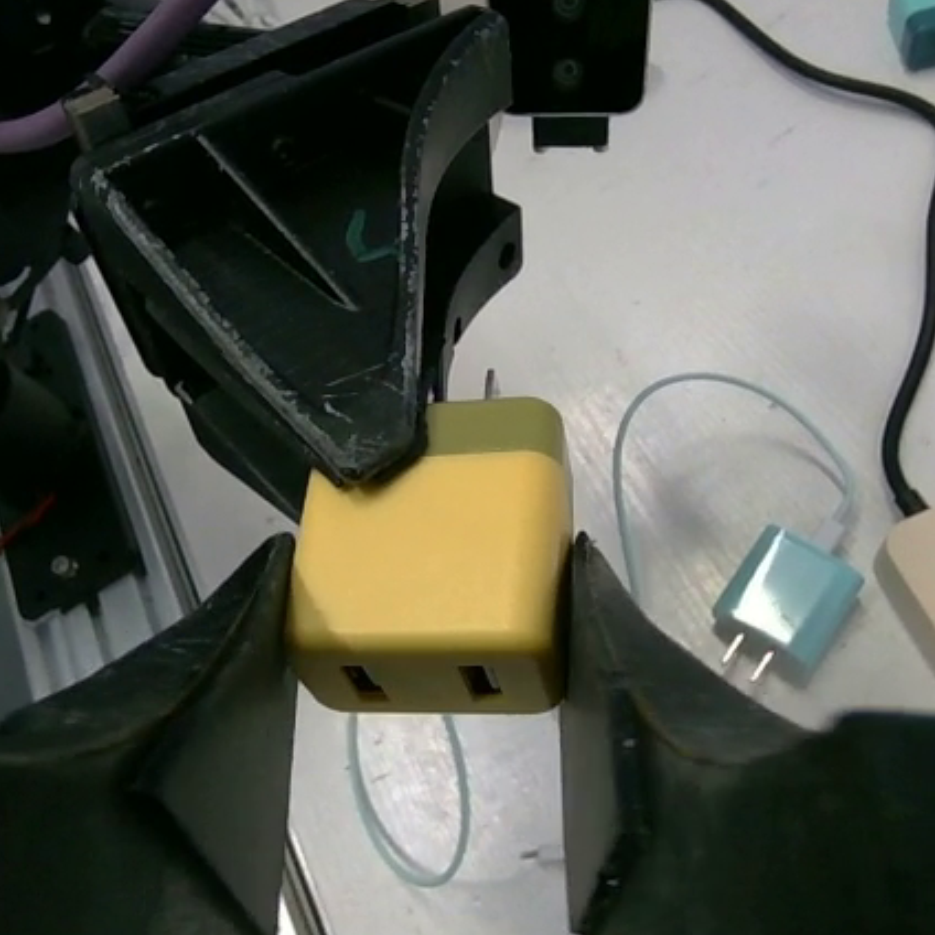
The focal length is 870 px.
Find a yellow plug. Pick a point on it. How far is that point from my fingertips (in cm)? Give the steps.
Where the fingertips would meet: at (431, 559), depth ≈ 14.9 cm
Yellow plug: at (424, 600), depth ≈ 12.0 cm
Forward = object depth - fingertip depth = 12.0 - 14.9 = -2.9 cm
Right of the fingertips ≈ 0.0 cm
Down from the fingertips ≈ 0.2 cm
Straight-line distance = √(forward² + right² + down²) = √((-2.9)² + 0.0² + 0.2²) = 2.9 cm
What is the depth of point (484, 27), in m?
0.187
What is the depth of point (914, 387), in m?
0.374
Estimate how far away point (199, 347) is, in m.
0.152
